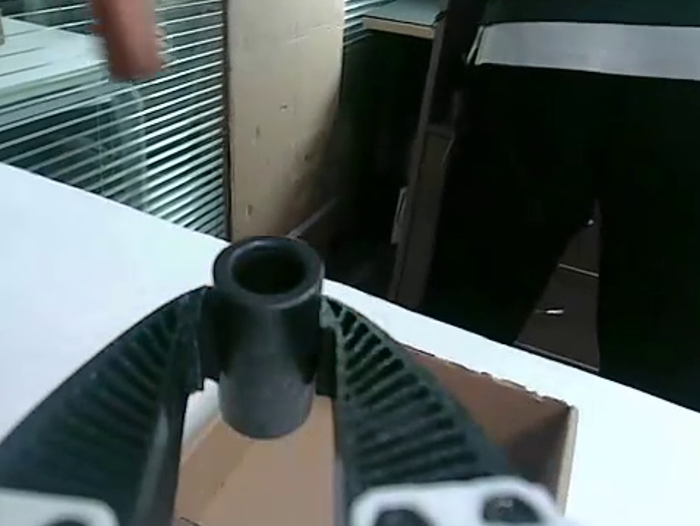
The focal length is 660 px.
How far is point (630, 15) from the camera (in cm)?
60.0
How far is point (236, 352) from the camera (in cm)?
12.5
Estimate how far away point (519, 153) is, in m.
0.75
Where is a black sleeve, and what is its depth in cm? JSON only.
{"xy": [268, 330], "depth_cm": 12.0}
